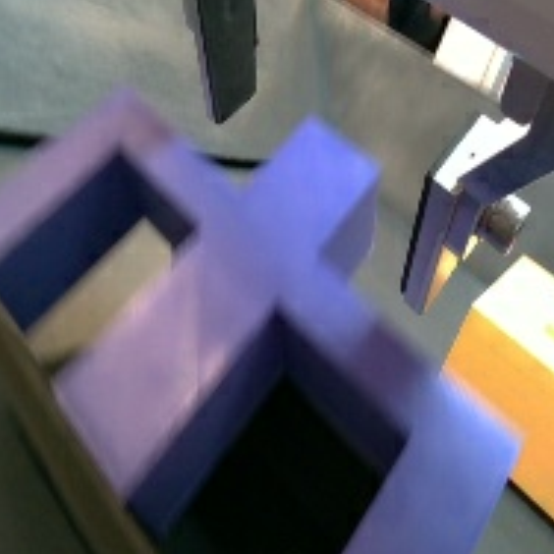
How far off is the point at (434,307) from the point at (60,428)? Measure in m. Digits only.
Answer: 0.349
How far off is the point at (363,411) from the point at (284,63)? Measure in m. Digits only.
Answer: 0.472
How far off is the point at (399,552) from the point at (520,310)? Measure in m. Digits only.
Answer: 0.227
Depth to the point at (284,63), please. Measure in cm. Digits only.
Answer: 53.7
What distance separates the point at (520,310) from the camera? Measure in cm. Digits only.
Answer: 28.1
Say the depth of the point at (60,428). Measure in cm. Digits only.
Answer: 10.0
